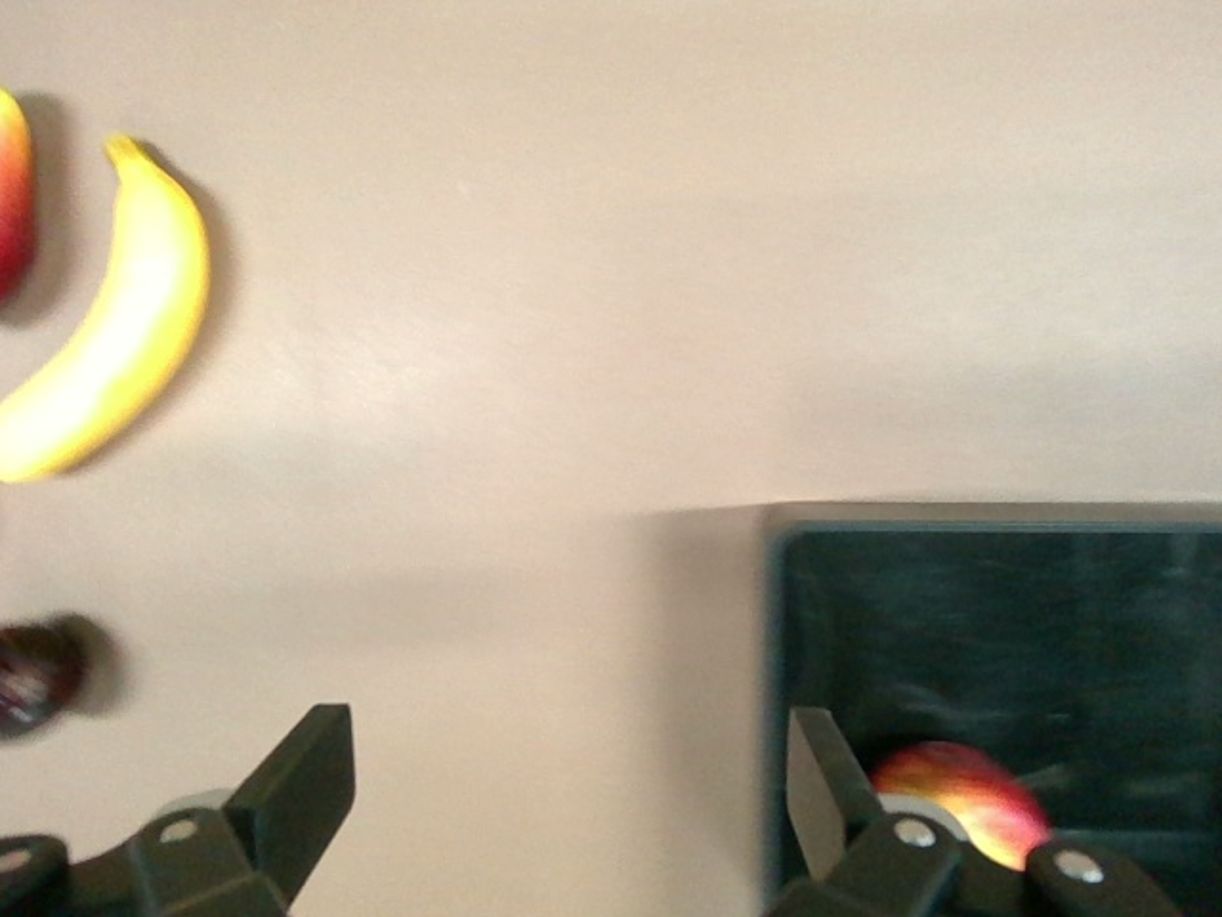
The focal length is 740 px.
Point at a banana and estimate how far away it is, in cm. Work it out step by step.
Position in the image: (134, 339)
Edge pixels: (56, 472), (174, 181)
Size in pixels = sqrt((174 - 56)**2 + (472 - 181)**2) = 314 px
Real size ~ 16.4 cm
Depth = focal length * real size / size in pixels = 740 * 16.4 / 314 = 38.6 cm
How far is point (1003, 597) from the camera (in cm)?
36.5
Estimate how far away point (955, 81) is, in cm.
34.3
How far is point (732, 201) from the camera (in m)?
0.36
